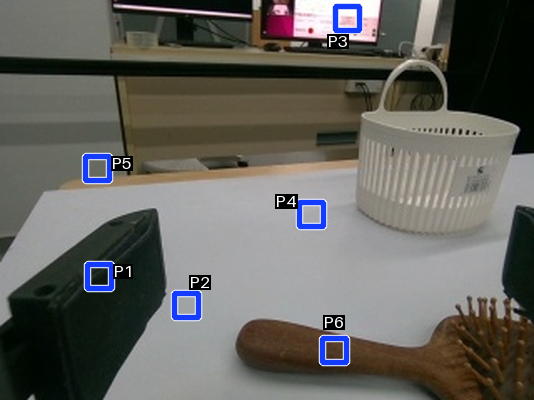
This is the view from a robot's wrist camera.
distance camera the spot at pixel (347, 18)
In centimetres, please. Approx. 177.6 cm.
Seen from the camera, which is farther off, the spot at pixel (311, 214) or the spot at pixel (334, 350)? The spot at pixel (311, 214).
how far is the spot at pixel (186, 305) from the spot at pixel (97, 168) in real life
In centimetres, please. Approx. 130.6 cm.
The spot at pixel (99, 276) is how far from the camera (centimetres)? Approx. 6.6 cm.
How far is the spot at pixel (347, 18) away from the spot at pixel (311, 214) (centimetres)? Approx. 170.5 cm.
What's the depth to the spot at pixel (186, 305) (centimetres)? Approx. 24.9 cm.
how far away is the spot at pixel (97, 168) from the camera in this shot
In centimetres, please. Approx. 140.6 cm.
